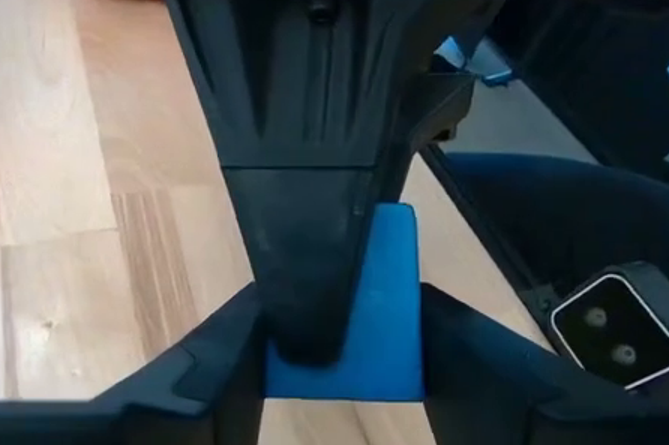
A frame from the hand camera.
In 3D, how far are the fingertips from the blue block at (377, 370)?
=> 2.2 cm.
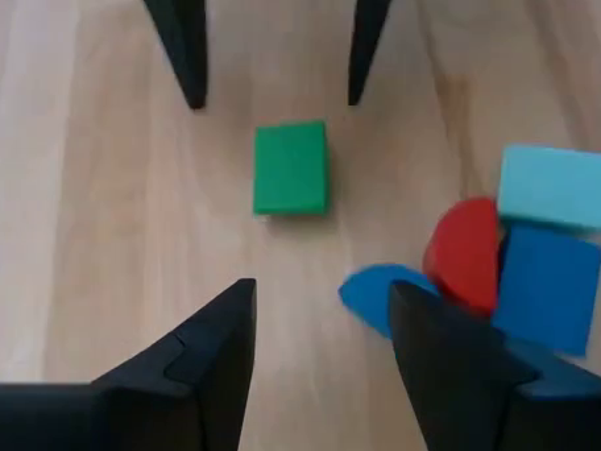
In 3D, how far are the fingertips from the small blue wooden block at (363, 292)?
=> 3.6 cm.
